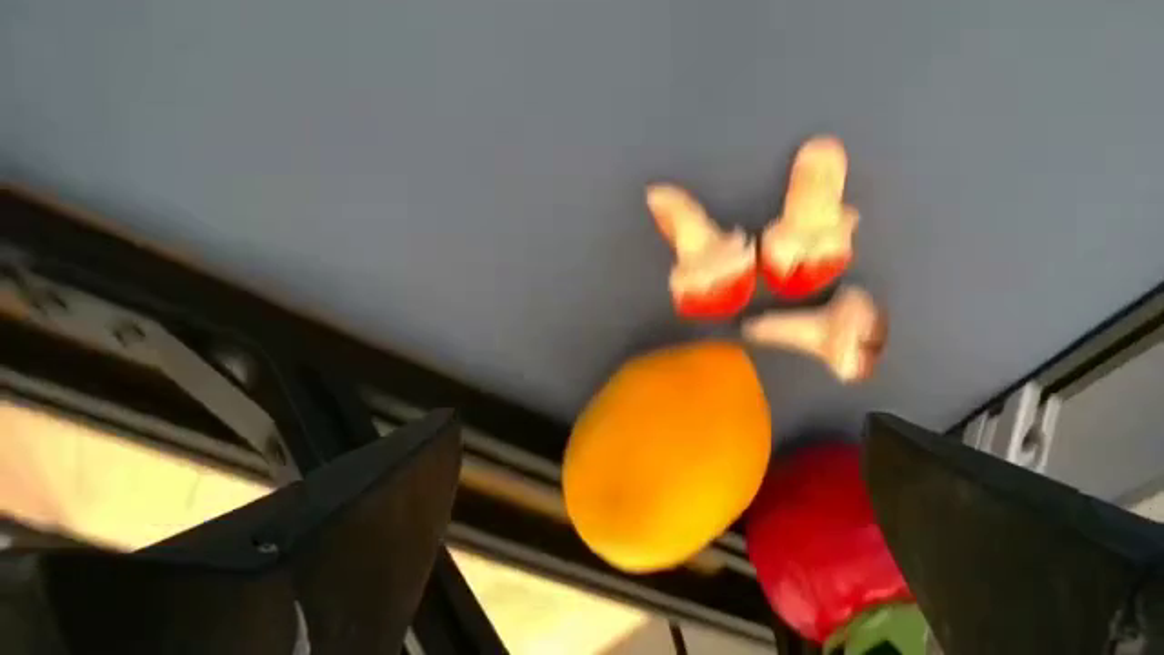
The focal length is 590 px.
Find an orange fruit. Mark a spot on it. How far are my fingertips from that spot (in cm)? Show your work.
Where the fingertips would meet: pixel (642, 437), depth ≈ 11.0 cm
Orange fruit: pixel (668, 448), depth ≈ 16.1 cm
Ahead = object depth - fingertip depth = 16.1 - 11.0 = 5.1 cm
Right of the fingertips ≈ 1.2 cm
Down from the fingertips ≈ 1.2 cm
Straight-line distance = √(ahead² + right² + down²) = √(5.1² + 1.2² + 1.2²) = 5.4 cm
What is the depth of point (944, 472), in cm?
8.3
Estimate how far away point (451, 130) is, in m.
0.158
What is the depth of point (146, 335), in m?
0.169
